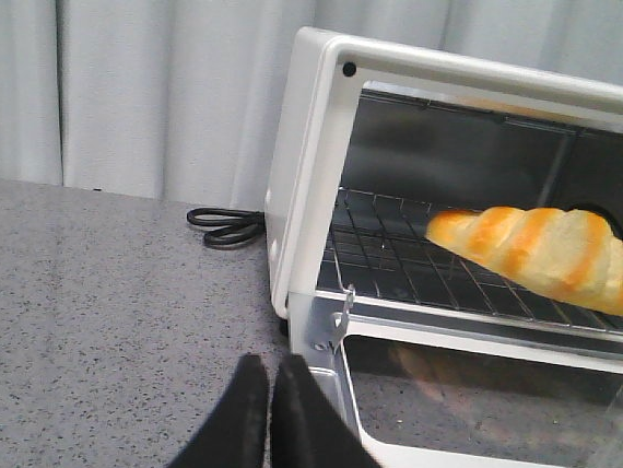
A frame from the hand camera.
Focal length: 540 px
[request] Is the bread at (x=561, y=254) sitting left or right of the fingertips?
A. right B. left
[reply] A
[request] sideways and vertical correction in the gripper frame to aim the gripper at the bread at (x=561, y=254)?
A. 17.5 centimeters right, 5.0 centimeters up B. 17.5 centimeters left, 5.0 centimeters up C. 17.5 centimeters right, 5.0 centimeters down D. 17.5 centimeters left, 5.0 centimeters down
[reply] C
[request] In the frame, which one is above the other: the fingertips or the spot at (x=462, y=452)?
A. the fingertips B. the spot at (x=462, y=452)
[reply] A
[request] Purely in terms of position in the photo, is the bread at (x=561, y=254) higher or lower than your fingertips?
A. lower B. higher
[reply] B
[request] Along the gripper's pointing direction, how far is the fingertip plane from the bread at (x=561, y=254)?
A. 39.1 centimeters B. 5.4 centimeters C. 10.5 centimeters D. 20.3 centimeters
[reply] D
